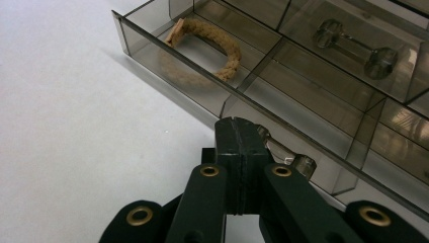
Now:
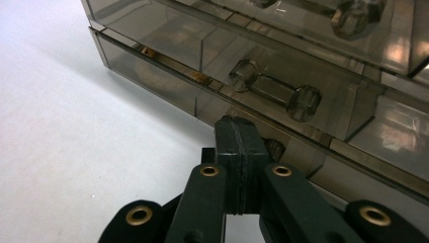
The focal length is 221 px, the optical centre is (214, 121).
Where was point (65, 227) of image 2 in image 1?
[146, 152]
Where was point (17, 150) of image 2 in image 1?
[97, 85]
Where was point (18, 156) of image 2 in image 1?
[99, 90]
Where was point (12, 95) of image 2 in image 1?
[86, 37]
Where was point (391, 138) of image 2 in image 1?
out of view
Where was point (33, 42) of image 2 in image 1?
out of view
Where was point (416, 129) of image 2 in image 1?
out of view
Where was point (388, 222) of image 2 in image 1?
on the gripper
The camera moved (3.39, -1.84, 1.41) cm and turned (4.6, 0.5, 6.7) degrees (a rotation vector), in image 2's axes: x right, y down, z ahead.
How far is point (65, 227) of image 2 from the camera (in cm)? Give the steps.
In image 1: (146, 152)
Lens distortion: small
With the camera's turn undone = (146, 152) rotated by (-4.6, -0.5, -6.7) degrees = (148, 178)
Disparity in x = 148 − 65 = 83 px
Pixels from centre = 148 − 214 = -66 px
Depth = (focal length × move right − pixels from centre × move ahead) ÷ disparity = (221 × 3.39 − (-66) × 1.41) ÷ 83 = (749.19 − (-93.06)) ÷ 83 = 842.25 ÷ 83 = 10.1 cm
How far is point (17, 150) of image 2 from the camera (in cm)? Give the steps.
In image 1: (97, 85)
Lens distortion: small
With the camera's turn undone = (97, 85) rotated by (-4.6, -0.5, -6.7) degrees = (93, 117)
Disparity in x = 93 − 17 = 76 px
Pixels from centre = 93 − 214 = -121 px
Depth = (focal length × move right − pixels from centre × move ahead) ÷ disparity = (221 × 3.39 − (-121) × 1.41) ÷ 76 = (749.19 − (-170.61)) ÷ 76 = 919.8 ÷ 76 = 12.1 cm
